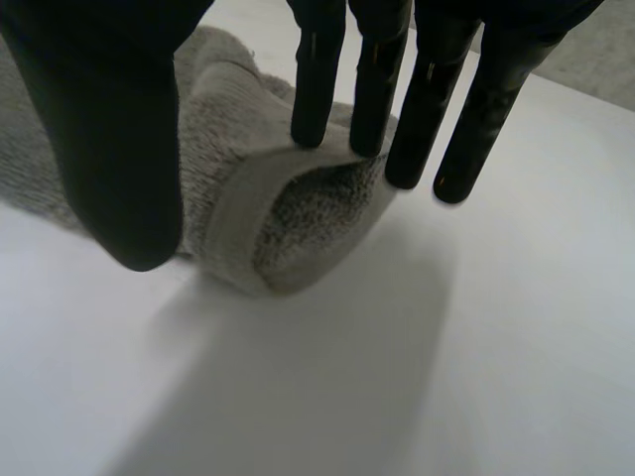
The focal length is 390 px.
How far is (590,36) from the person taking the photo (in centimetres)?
53.2

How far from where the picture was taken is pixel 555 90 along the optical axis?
520 mm

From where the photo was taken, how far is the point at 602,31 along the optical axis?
524 mm

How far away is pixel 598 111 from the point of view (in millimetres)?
498

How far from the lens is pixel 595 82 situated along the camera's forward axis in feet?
1.831

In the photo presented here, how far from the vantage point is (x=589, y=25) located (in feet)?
1.724

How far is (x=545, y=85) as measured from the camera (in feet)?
1.739
